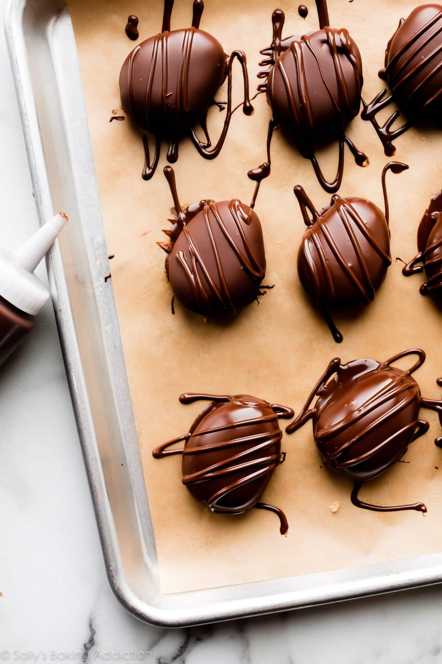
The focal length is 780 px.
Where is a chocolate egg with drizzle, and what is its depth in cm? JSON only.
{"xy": [314, 89], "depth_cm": 37.0}
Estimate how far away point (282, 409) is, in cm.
38.0
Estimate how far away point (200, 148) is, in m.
0.384
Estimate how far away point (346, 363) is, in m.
0.382
